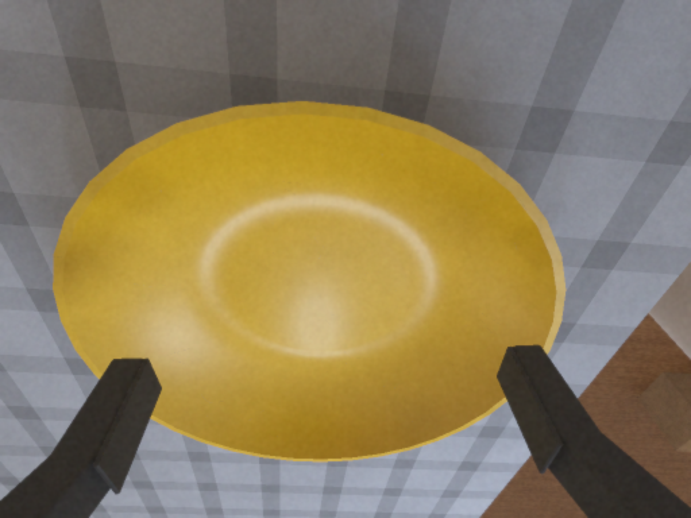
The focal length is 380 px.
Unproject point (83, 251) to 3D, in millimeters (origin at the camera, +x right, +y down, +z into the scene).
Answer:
(-84, -2, 120)

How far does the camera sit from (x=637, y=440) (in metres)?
2.143

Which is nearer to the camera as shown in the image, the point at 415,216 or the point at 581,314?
the point at 415,216

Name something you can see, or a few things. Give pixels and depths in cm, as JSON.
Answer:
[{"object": "bowl", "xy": [309, 278], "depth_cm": 16.3}]

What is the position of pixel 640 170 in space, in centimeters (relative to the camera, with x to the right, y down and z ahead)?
(10.9, -3.3, 13.9)

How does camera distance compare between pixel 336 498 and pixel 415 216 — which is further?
pixel 336 498

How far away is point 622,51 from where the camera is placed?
115 millimetres

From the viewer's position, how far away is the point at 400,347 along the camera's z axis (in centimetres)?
18.9

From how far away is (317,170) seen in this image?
12.6cm

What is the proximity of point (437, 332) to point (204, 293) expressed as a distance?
0.109m

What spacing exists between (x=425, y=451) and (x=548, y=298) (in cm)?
18.1

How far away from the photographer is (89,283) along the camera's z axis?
0.131 m

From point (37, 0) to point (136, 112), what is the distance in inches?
1.39

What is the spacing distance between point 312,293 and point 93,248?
83mm

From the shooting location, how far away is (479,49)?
4.49 inches

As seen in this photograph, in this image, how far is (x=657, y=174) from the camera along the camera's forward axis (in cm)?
14.0

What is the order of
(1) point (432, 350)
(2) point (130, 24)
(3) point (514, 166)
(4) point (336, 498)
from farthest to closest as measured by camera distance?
(4) point (336, 498) > (1) point (432, 350) > (3) point (514, 166) > (2) point (130, 24)

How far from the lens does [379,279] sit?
0.164 meters
